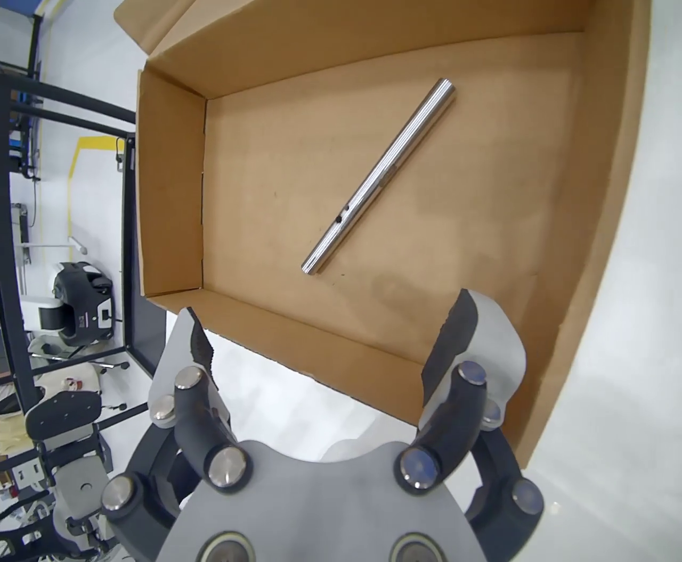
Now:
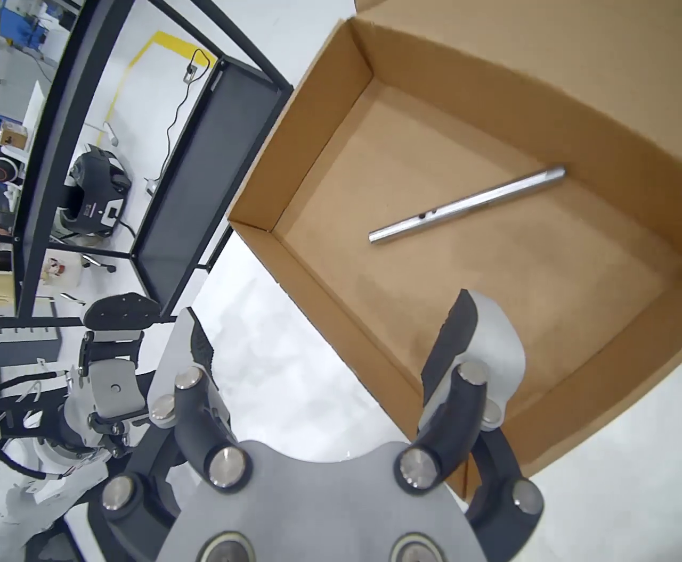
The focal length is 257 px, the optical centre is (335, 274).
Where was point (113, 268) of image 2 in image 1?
[126, 364]
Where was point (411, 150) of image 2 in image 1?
[271, 145]
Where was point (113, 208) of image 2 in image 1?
[104, 310]
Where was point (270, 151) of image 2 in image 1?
[144, 206]
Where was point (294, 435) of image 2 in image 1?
hidden
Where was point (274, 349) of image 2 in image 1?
[244, 388]
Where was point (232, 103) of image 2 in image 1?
hidden
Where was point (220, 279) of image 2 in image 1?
hidden
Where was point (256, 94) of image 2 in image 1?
hidden
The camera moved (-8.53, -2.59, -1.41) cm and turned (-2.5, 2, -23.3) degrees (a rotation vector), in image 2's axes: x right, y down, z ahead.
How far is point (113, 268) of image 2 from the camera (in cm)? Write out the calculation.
Match in image 1: (126, 364)
Lens distortion: too large to triangulate
Depth by eye ≈ 143.1 cm
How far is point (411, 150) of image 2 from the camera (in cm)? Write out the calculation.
Match in image 1: (271, 145)
Lens distortion: small
Corrected for the turn = (271, 145) rotated by (2.5, -2, 23.3) degrees = (320, 113)
Shift in x = 320 - 411 = -91 px
Pixels from centre = 320 - 335 = -15 px
Depth = (focal length × move right - pixels from centre × move ahead) / shift = (257 × (-8.53) - (-15) × (-1.41)) / (-91) = (-2192.21 - 21.15) / (-91) = -2213.36 / (-91) = 24.3 cm
